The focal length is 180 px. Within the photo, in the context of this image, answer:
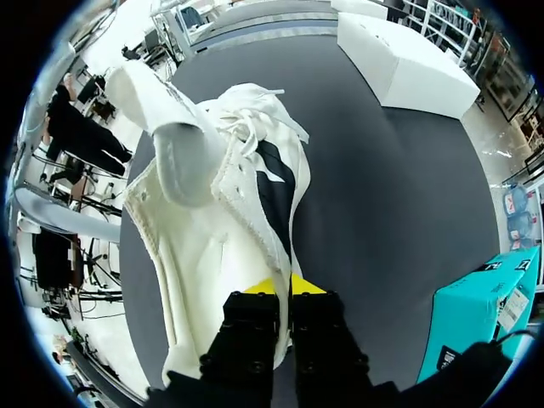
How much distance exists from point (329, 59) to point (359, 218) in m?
0.472

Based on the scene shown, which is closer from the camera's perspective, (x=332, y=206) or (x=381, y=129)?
(x=332, y=206)

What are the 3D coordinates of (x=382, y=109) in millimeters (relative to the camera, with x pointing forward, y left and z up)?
(307, -215, 221)

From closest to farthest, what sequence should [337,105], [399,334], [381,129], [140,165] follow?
[399,334], [381,129], [337,105], [140,165]

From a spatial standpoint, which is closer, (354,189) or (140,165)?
(354,189)

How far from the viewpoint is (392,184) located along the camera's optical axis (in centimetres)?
26.4

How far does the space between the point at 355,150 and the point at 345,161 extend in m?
0.031

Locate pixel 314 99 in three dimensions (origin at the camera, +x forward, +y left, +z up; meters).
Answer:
(0.329, -0.065, 0.235)

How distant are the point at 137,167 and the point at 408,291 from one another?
0.668 meters

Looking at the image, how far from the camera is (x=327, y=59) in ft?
1.235

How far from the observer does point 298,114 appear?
321mm

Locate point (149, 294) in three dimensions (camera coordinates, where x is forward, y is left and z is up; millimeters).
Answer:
(264, 286, -180)

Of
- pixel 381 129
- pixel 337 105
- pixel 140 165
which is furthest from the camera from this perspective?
pixel 140 165

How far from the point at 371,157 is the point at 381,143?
0.045m

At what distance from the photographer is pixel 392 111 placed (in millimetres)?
303

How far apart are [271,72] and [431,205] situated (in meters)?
0.487

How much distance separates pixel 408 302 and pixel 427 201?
17.8 centimetres

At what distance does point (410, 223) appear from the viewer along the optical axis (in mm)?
243

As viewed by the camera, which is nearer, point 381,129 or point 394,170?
point 394,170

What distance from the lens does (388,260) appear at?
0.235 meters

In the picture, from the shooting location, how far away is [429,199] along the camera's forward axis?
0.812 feet

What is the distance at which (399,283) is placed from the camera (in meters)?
0.222

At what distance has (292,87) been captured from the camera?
34.7 centimetres
